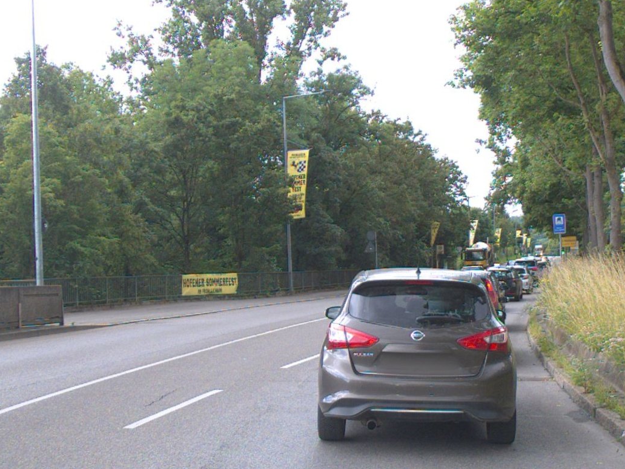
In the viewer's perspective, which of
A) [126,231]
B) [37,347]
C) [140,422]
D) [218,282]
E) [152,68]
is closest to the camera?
[140,422]

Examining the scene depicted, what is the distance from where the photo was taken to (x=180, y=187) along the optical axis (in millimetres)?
48870

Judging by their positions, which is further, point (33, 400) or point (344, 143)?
point (344, 143)

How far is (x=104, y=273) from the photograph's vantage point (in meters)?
39.4

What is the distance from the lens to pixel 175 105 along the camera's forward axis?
57370 mm

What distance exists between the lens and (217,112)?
5098 centimetres

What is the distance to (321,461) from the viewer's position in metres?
7.85

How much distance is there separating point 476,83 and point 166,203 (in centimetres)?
2345

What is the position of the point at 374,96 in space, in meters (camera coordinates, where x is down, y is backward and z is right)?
(-9.45, -70.44, 4.49)

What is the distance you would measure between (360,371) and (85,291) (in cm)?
3004

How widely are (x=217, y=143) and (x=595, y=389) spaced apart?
39.4 metres

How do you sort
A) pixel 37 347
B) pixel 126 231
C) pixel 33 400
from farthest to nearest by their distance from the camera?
pixel 126 231, pixel 37 347, pixel 33 400

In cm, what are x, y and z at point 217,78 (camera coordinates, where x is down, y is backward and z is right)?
(-855, -5712, -549)

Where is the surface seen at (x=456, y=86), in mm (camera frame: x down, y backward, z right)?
(-4149, -28921, 4252)

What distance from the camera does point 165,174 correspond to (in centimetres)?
4738

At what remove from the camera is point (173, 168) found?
164 ft

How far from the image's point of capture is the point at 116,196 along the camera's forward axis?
4716 centimetres

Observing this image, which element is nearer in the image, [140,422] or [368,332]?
[368,332]

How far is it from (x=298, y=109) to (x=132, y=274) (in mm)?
15457

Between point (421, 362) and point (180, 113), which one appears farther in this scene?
point (180, 113)

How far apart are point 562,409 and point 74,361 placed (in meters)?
8.74

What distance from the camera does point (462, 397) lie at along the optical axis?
797 centimetres

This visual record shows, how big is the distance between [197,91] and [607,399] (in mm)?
49905
